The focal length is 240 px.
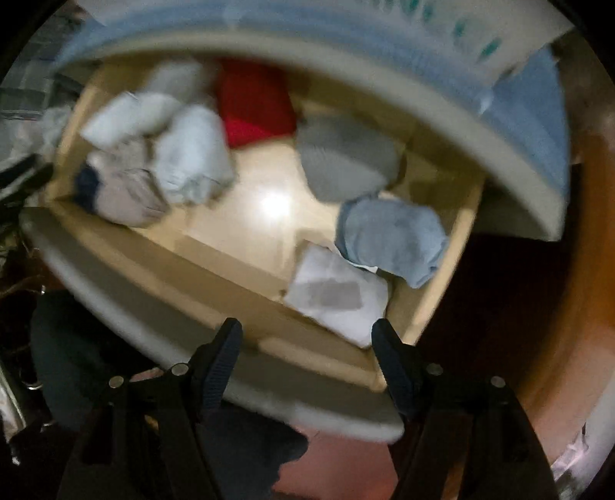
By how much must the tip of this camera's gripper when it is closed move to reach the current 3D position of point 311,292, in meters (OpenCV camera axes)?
(0.005, -0.007, 0.089)

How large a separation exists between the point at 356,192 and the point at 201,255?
0.172 m

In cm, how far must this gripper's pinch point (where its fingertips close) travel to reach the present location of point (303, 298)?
9.0

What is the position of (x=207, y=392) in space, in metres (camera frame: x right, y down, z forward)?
(-0.035, 0.048, 0.071)

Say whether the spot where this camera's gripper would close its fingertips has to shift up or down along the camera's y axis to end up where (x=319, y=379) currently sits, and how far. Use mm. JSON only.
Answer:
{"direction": "down", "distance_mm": 61}

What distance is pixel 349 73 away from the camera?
77mm

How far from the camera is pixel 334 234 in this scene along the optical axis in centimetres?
23.1

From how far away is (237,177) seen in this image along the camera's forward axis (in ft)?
0.739

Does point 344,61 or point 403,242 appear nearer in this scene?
point 344,61

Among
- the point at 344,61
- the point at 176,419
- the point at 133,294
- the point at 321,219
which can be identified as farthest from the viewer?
the point at 321,219

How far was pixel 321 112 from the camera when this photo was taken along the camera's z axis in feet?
0.700

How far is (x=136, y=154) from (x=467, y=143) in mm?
295

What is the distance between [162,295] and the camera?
180 mm

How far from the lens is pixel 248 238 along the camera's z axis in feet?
0.768

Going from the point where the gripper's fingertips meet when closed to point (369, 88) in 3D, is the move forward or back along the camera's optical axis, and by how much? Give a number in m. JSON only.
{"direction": "back", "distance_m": 0.050}

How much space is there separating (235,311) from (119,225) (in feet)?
0.626

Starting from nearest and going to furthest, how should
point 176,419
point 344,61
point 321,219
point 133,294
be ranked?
1. point 176,419
2. point 344,61
3. point 133,294
4. point 321,219

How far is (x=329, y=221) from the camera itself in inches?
9.04

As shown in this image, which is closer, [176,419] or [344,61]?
[176,419]

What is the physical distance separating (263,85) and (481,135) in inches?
7.53

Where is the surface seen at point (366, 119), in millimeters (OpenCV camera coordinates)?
(64, -149, 212)

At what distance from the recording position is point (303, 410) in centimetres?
14.1

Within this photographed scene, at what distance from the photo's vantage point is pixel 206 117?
7.36 inches

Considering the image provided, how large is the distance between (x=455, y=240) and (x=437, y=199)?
0.062 metres

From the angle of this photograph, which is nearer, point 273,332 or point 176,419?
point 176,419

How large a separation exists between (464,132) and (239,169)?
0.674 feet

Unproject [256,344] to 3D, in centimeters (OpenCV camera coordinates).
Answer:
(-4.0, 6.8, 18.1)
